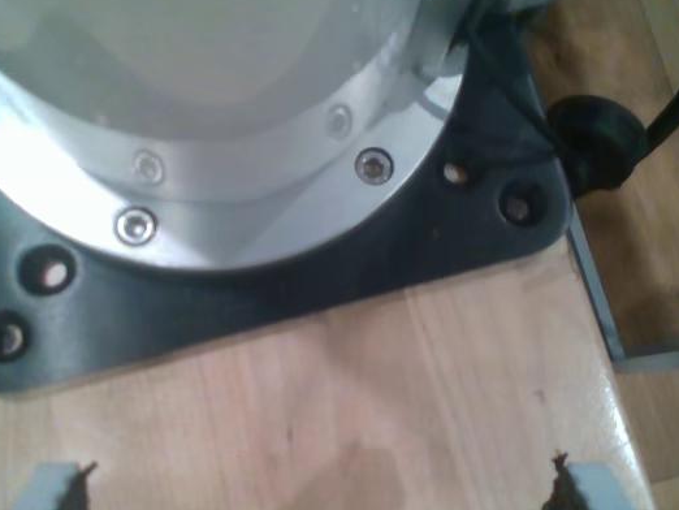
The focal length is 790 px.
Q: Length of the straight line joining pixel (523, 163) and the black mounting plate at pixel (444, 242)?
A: approx 2.8 cm
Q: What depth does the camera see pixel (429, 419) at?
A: It's roughly 18.6 cm from the lens.
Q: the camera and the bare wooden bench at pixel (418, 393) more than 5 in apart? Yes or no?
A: Yes
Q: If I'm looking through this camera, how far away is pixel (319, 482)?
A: That's 18.2 cm.
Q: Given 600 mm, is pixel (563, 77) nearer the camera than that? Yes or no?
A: No
